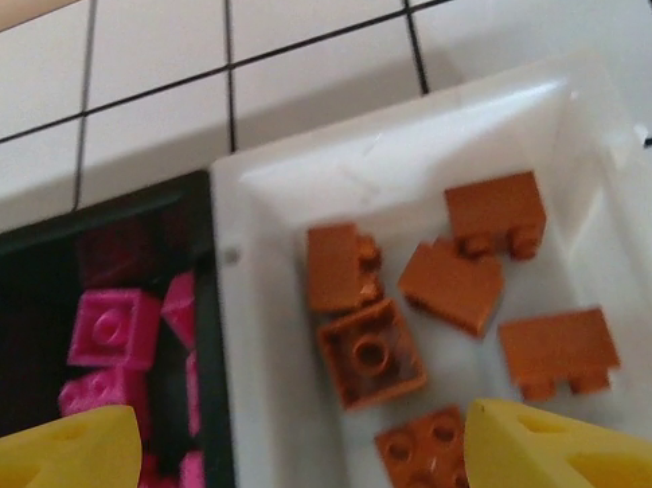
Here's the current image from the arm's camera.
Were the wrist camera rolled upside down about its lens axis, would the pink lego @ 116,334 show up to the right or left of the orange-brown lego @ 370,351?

Right.

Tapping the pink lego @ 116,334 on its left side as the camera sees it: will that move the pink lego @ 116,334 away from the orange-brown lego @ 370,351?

No.

